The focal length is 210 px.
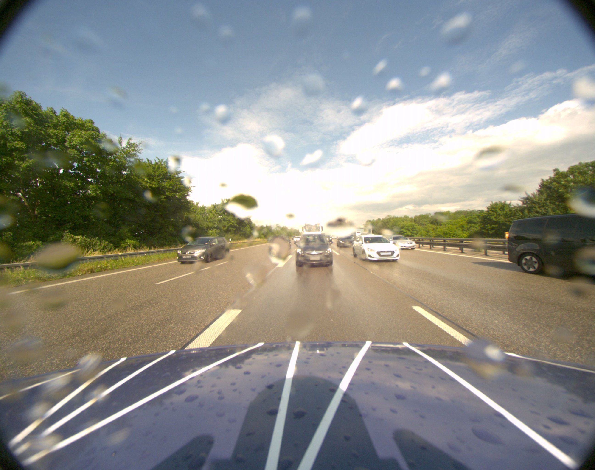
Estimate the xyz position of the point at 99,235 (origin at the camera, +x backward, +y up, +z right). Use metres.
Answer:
(-14.58, 0.11, -13.93)

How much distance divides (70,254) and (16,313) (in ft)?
31.3

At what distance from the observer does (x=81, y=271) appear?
9591 mm

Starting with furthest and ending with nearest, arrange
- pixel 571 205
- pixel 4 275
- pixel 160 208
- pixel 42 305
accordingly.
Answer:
1. pixel 571 205
2. pixel 160 208
3. pixel 4 275
4. pixel 42 305

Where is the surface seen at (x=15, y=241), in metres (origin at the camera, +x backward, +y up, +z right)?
(-10.38, -0.18, -14.09)

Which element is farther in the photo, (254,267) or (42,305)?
(254,267)

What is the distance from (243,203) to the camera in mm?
41591

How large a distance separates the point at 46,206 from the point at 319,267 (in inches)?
626

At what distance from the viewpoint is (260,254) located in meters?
18.6

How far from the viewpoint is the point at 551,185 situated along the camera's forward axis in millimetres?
32073

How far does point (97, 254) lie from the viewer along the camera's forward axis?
506 inches

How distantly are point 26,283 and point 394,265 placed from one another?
15.3 m

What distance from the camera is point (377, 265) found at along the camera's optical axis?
10.9 metres

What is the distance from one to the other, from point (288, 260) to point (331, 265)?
12.2ft

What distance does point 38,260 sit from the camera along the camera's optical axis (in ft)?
34.7

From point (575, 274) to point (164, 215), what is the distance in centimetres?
2561

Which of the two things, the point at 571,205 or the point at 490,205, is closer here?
the point at 571,205

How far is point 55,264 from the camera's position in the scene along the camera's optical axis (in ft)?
29.5

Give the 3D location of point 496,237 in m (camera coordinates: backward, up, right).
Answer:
(-8.37, -0.01, 7.94)

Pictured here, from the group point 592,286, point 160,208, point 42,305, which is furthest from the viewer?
point 160,208

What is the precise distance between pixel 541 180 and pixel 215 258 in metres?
52.8

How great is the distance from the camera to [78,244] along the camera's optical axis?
12.4 meters

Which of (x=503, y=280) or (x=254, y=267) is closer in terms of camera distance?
(x=503, y=280)
